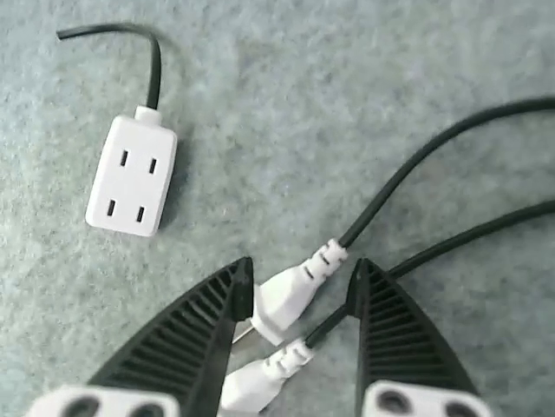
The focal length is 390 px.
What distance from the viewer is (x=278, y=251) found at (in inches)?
7.11

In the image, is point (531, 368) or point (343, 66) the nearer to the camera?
point (531, 368)

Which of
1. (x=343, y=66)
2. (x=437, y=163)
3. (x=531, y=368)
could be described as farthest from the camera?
(x=343, y=66)

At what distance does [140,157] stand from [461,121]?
0.473ft

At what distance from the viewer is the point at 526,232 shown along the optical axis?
12.9 cm

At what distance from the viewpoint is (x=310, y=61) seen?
0.622 feet

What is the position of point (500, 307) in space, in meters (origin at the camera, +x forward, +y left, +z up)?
(0.129, -0.074, -0.033)

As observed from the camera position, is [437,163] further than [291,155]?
No

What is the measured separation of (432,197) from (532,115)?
0.138 feet

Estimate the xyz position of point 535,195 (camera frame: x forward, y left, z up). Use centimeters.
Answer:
(13.0, -8.6, 0.3)

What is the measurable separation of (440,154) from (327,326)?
0.08m

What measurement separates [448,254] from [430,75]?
0.07 metres

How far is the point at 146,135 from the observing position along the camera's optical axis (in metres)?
0.20

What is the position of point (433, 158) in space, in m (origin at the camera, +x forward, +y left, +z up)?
(0.152, -0.061, 0.018)

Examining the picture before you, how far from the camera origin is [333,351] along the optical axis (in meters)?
0.16

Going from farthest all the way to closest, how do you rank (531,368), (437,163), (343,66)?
(343,66) → (437,163) → (531,368)

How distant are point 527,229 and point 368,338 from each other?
0.07 meters

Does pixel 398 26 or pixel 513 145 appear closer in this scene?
pixel 513 145

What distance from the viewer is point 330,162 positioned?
17.5 centimetres

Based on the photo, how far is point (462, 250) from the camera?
0.458 ft

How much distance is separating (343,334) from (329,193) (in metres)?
0.06

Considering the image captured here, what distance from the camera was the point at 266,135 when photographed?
0.20 metres

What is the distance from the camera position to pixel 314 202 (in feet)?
0.58
